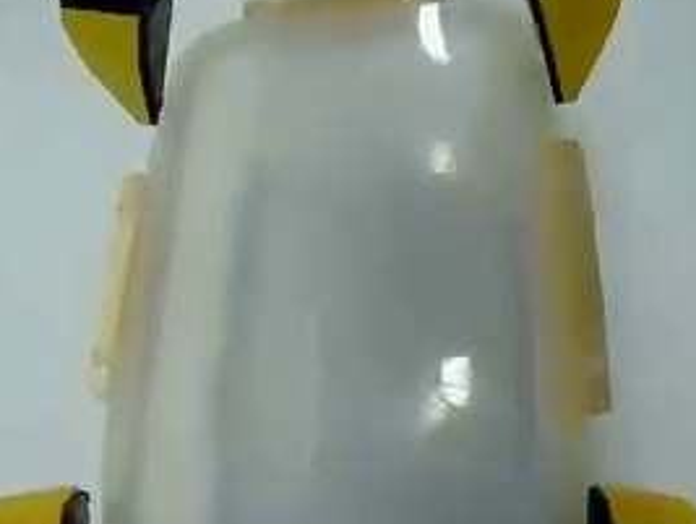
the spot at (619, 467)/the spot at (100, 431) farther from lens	The spot at (100, 431)
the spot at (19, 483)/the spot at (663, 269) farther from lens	The spot at (19, 483)
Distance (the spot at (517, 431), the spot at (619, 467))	1.4 inches
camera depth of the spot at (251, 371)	7.4 inches
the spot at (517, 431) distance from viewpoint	6.3 inches
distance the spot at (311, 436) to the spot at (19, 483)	5.5 inches
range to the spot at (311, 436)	6.9 inches
